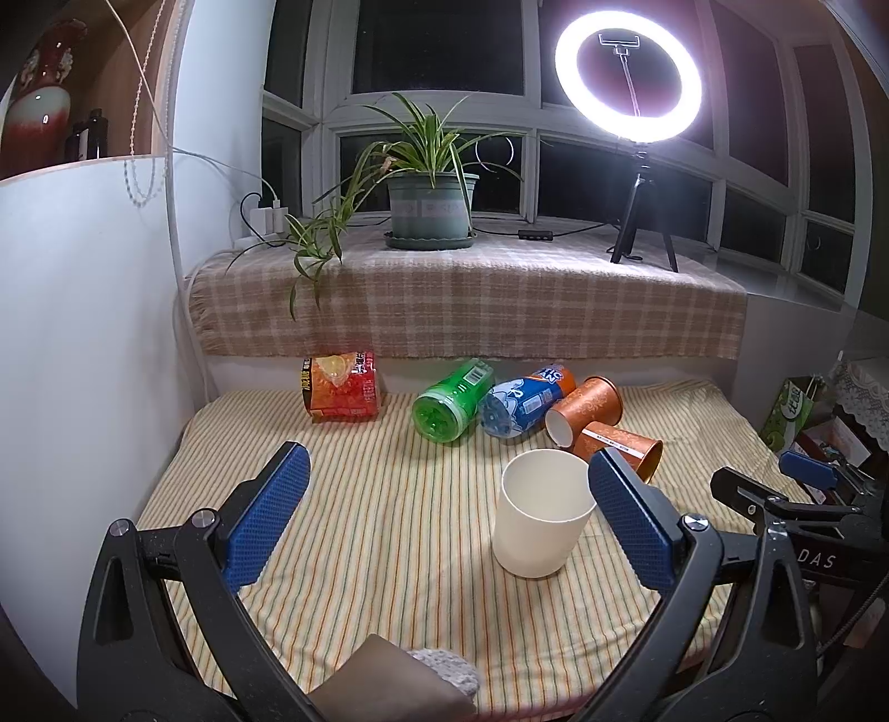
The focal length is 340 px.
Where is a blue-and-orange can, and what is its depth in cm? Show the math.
Location: (525, 403)
Endpoints: (518, 377), (536, 426)
Apparent span = sqrt((536 - 518)**2 + (426 - 377)**2) = 52 px
Real span ~ 6.4 cm
Distance = focal length * real span / apparent span = 340 * 6.4 / 52 = 41.8 cm
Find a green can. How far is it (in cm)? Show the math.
Location: (453, 403)
Endpoints: (438, 381), (473, 419)
Apparent span = sqrt((473 - 438)**2 + (419 - 381)**2) = 52 px
Real span ~ 6.2 cm
Distance = focal length * real span / apparent span = 340 * 6.2 / 52 = 40.5 cm
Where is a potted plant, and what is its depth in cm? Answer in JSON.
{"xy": [431, 197], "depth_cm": 47.0}
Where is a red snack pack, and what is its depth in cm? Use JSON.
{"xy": [342, 389], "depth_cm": 40.8}
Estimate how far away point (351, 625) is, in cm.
19.7
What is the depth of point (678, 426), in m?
0.407
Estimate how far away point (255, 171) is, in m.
0.584
